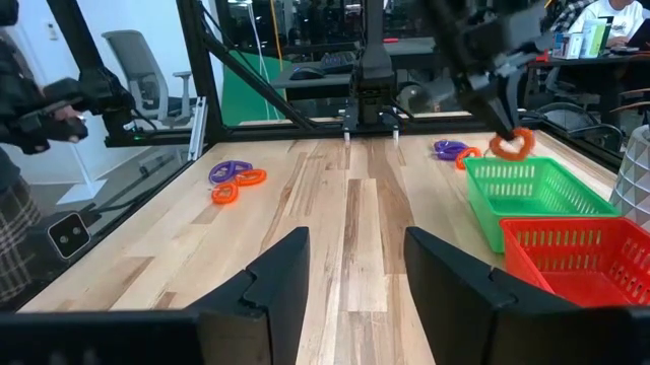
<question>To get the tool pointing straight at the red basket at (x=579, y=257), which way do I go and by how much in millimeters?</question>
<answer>230 mm to the right, 119 mm down</answer>
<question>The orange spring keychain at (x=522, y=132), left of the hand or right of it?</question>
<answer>Right</answer>
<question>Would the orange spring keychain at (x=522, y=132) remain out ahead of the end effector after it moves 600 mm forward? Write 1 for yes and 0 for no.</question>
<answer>0</answer>
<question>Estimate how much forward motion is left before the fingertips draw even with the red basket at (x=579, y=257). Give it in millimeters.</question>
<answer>171 mm</answer>
